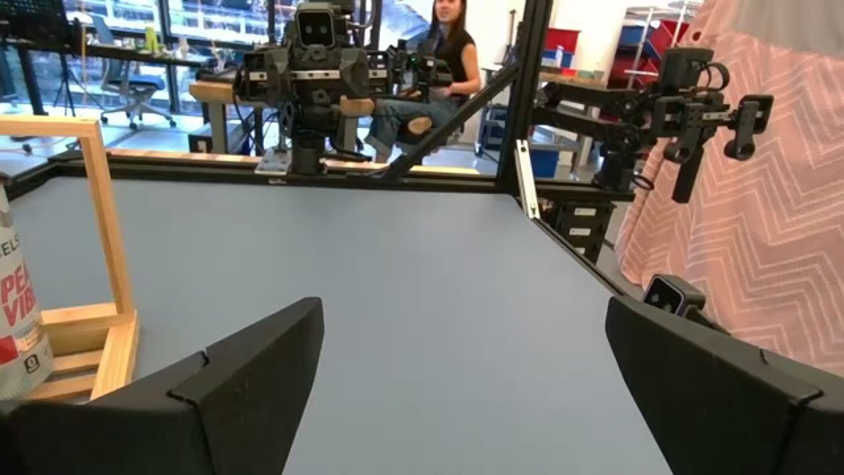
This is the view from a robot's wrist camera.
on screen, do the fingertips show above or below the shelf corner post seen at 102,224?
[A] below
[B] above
A
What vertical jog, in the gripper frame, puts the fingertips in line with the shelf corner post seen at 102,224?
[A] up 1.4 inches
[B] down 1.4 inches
B
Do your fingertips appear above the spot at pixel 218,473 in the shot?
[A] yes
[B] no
A
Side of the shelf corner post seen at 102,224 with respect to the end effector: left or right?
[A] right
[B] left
B
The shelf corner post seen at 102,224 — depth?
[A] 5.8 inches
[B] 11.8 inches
B
